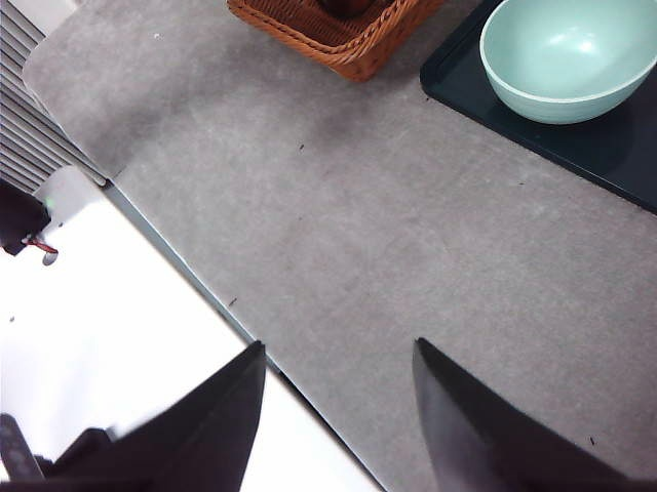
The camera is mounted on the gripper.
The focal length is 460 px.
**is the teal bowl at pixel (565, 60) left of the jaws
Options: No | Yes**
No

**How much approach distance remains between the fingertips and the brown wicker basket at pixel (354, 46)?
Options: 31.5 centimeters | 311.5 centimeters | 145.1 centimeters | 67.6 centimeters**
31.5 centimeters

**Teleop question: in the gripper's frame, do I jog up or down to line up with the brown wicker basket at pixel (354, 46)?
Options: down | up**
up

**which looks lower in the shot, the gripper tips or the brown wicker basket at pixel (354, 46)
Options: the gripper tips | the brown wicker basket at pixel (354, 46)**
the gripper tips

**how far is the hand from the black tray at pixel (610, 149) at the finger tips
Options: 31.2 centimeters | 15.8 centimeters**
31.2 centimeters

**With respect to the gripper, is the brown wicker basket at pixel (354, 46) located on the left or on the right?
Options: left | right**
right

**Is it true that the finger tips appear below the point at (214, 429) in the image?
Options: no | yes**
no

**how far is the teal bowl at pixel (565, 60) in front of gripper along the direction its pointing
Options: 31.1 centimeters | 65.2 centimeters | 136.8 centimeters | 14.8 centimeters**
31.1 centimeters

